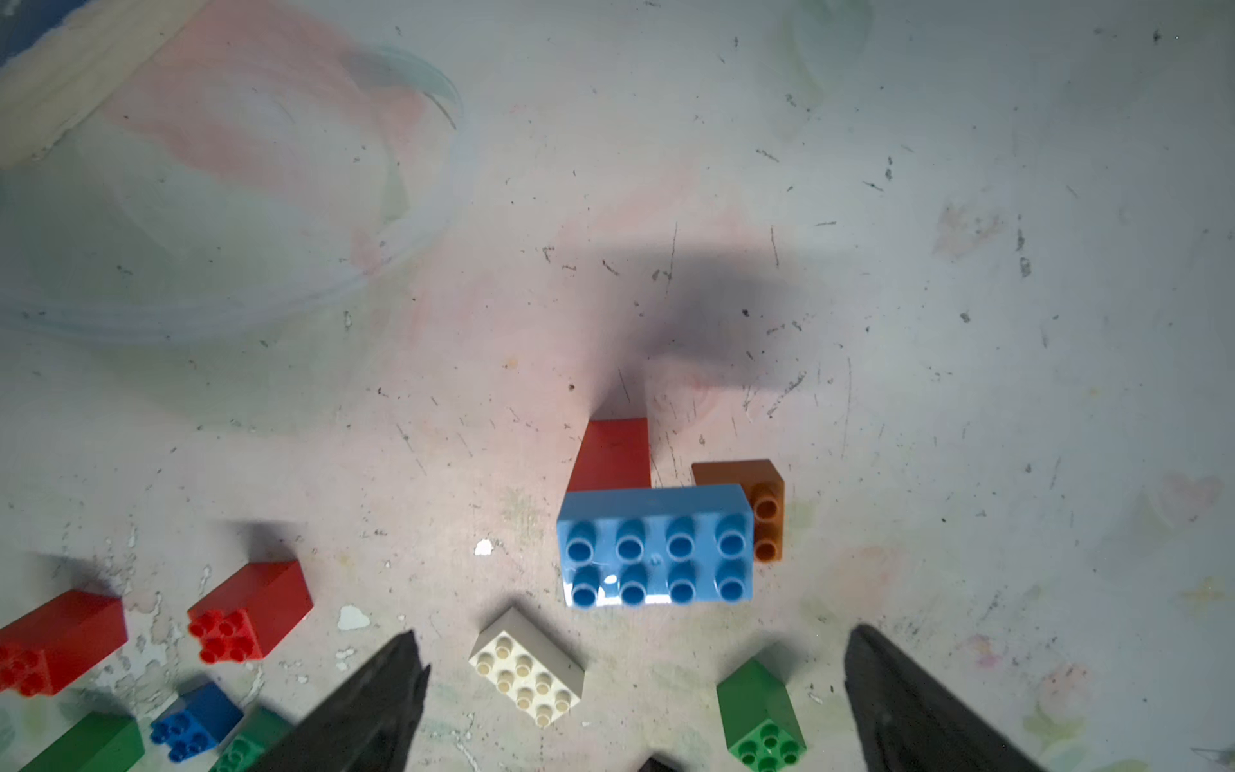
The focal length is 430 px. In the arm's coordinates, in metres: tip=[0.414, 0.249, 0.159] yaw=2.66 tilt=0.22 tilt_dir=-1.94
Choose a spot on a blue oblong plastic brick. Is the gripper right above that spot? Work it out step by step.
Blue oblong plastic brick: pixel (705, 516)
Going straight down, the gripper lands at: (630, 529)
Gap right in the picture ≈ 0.025 m
Gap up in the picture ≈ 0.004 m
Picture right, in the arm's axes = (cos(yaw), sin(yaw)) = (cos(2.66), sin(2.66)) = (-0.886, 0.463)
Picture up, in the arm's axes = (-sin(yaw), cos(yaw)) = (-0.463, -0.886)
Move = gap right × picture right + gap up × picture up = 0.025 × (-0.886, 0.463) + 0.004 × (-0.463, -0.886) = (-0.024, 0.008) m
Goal = tip + move = (0.414, 0.249) + (-0.024, 0.008) = (0.390, 0.257) m
Length of the move = √((-0.024)² + 0.008²) = 0.025 m
Lined up (within 0.02 m)? 0.025 ≥ 0.02, so no
